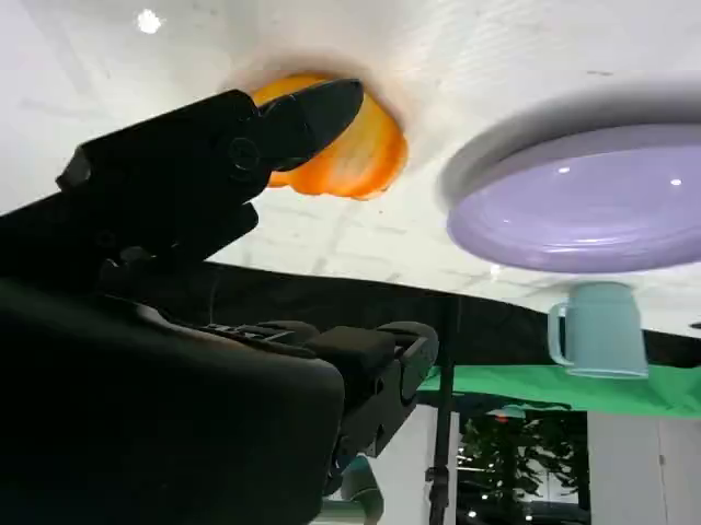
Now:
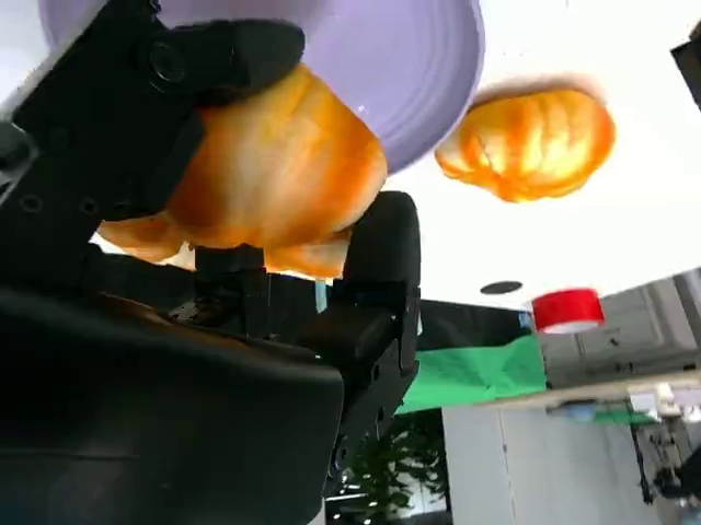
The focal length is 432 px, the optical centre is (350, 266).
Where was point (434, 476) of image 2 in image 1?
[567, 469]
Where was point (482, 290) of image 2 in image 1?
[692, 325]
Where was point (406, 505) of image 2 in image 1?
[535, 493]
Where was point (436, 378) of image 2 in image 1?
[611, 391]
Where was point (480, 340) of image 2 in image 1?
[667, 360]
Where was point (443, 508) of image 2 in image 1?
[574, 502]
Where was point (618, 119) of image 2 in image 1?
out of view
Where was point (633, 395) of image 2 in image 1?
out of view
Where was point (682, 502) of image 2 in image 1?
out of view
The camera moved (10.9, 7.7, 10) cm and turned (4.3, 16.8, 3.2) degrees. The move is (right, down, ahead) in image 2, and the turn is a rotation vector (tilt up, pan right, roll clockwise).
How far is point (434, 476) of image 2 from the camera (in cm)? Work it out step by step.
Same point in image 1: (567, 469)
Lens distortion: small
With the camera's turn undone = (567, 469) rotated by (-4.3, -16.8, -3.2) degrees = (441, 479)
Parallax in x = 441 − 434 = 7 px, too small to triangulate
Depth by eye ≈ 401.7 cm
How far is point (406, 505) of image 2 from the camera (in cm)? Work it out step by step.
Same point in image 1: (535, 493)
Lens distortion: small
With the camera's turn undone = (535, 493) rotated by (-4.3, -16.8, -3.2) degrees = (415, 508)
Parallax in x = 415 − 406 = 9 px, too small to triangulate
Depth by eye ≈ 391.7 cm
